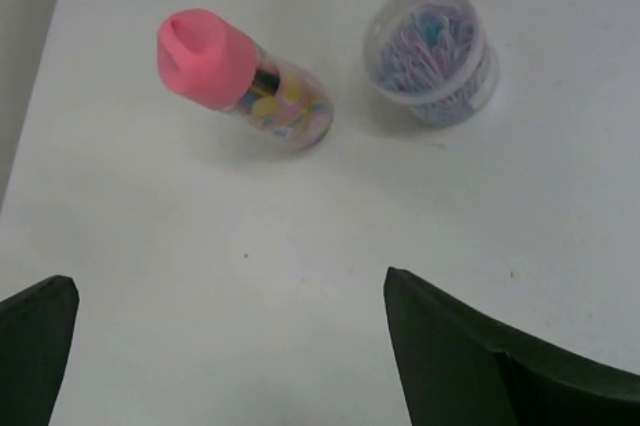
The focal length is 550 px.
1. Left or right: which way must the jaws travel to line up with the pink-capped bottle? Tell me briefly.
Left for the pink-capped bottle.
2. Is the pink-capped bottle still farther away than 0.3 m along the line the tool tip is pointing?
no
